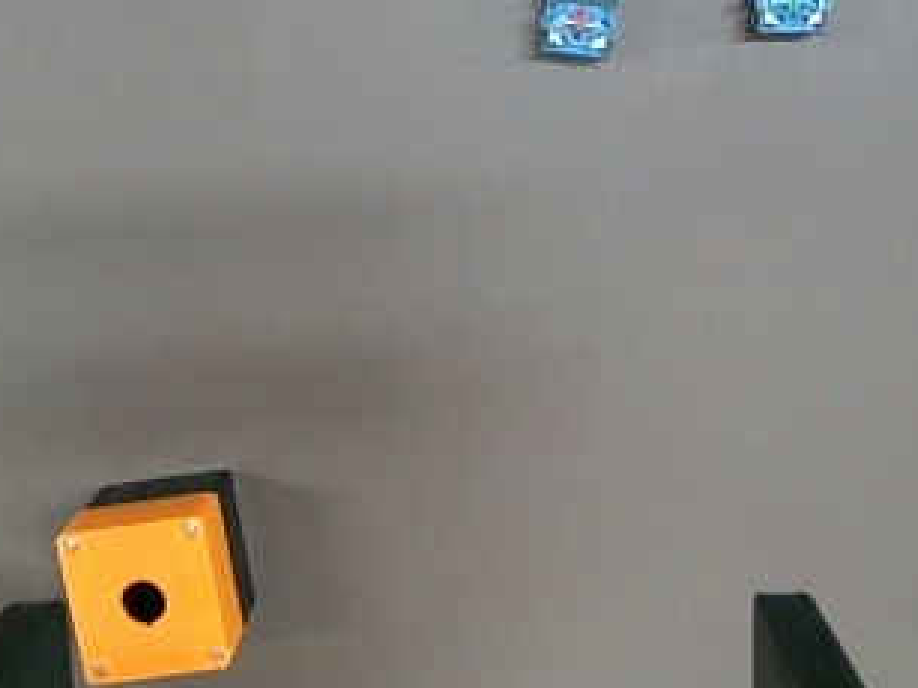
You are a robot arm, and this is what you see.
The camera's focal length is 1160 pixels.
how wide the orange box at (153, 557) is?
8.5 centimeters.
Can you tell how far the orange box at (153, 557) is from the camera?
54.7 centimeters.
